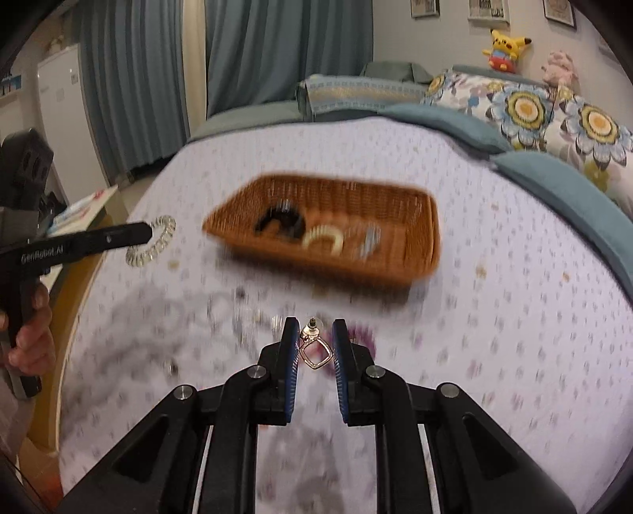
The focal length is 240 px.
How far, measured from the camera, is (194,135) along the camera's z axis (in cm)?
115.4

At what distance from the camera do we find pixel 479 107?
648 mm

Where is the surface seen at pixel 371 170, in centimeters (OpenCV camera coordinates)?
(13.2, -21.6, 52.9)

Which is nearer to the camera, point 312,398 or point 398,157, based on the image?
point 312,398

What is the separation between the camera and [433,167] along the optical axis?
566 millimetres

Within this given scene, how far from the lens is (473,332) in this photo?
21.3 centimetres

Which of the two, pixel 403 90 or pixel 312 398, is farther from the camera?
pixel 403 90

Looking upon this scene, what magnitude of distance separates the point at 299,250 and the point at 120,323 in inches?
9.79

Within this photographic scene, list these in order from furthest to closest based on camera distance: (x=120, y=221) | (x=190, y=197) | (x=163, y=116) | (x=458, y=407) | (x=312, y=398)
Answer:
1. (x=163, y=116)
2. (x=120, y=221)
3. (x=190, y=197)
4. (x=312, y=398)
5. (x=458, y=407)

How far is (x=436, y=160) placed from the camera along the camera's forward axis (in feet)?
1.95

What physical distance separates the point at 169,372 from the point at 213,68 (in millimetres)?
2253

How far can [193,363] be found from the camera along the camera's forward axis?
20.4cm

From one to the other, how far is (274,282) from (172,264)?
0.16 meters

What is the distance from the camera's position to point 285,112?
4.493 ft

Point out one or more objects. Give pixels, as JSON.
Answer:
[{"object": "brown wicker basket", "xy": [419, 222]}, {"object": "bracelet", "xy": [152, 241]}, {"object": "gold earring", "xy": [313, 354]}, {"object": "bedside table", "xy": [90, 211]}]

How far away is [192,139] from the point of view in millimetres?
1107

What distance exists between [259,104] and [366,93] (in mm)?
1339

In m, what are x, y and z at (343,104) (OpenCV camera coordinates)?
(0.135, -0.762, 0.979)
